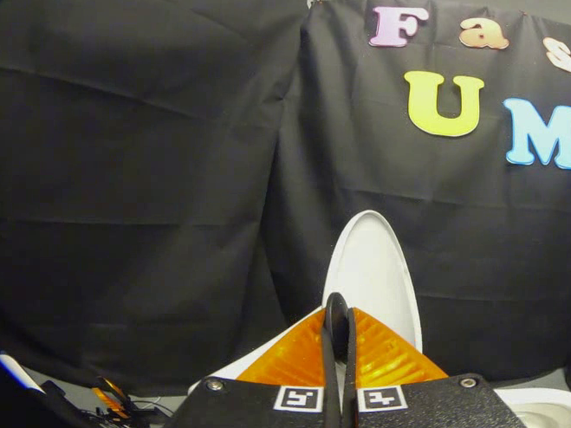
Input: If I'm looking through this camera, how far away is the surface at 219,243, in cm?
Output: It's about 95.1 centimeters away.
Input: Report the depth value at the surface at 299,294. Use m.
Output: Maybe 1.102 meters.
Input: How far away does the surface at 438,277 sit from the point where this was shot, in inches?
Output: Approximately 34.4 inches.
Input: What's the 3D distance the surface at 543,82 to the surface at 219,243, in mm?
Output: I'd say 1452 millimeters.
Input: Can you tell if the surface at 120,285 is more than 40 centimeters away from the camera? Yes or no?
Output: Yes
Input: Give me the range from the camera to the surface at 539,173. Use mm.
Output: It's roughly 695 millimeters from the lens.
